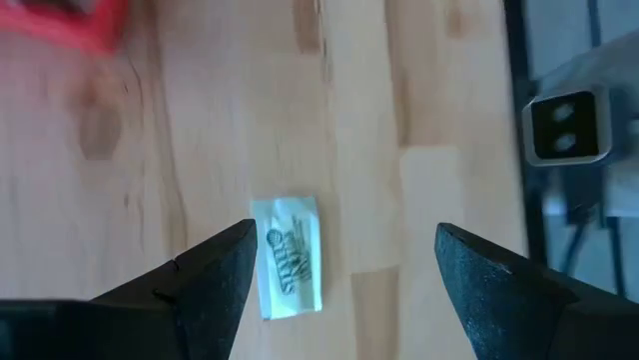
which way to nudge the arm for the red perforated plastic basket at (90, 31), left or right left
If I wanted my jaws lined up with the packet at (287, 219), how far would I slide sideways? 2.9 centimeters to the left
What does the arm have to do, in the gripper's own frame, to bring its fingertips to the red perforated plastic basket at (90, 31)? 11.5 centimeters to the left, 7.0 centimeters up, 6.3 centimeters forward
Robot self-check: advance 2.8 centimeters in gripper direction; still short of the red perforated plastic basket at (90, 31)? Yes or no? yes
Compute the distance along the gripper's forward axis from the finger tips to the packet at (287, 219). 6.2 centimeters
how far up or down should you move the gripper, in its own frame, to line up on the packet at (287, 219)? 2.3 centimeters down
